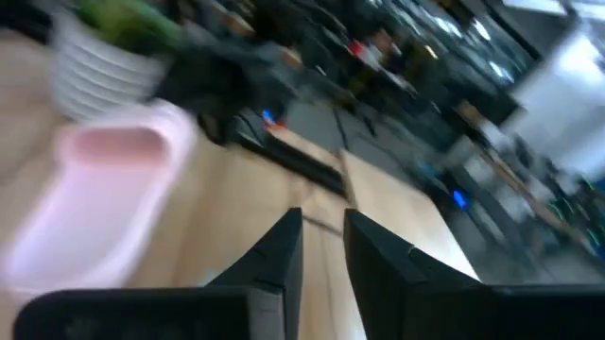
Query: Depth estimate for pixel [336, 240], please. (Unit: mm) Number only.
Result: 551
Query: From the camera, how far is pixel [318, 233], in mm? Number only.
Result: 536
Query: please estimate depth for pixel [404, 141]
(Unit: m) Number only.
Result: 4.407
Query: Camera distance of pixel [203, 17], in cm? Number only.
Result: 32.2
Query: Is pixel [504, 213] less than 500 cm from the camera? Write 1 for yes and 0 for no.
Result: 1
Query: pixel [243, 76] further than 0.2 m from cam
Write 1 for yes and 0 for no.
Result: 1
